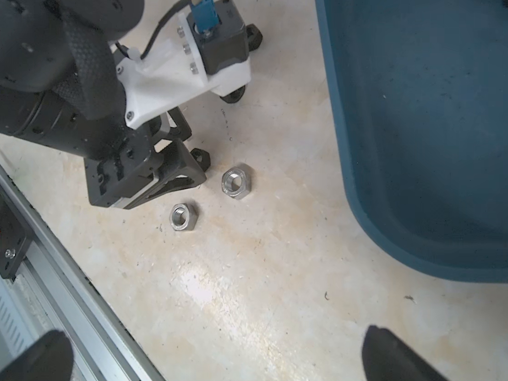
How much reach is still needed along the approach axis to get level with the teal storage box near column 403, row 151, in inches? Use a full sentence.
Along the gripper's pointing direction, the teal storage box near column 403, row 151 lies ahead of the fingertips by 5.2 inches.
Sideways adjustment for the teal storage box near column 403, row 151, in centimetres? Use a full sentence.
The left/right displacement of the teal storage box near column 403, row 151 relative to the tool tip is 12.8 centimetres right.
